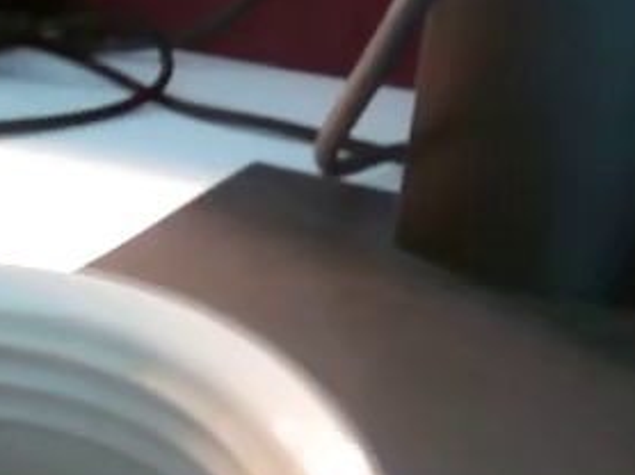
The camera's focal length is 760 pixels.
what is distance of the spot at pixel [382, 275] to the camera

23.9cm

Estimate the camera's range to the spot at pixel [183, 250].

24.6cm

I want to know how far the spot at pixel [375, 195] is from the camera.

29.8cm

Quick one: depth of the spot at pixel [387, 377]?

19.2cm

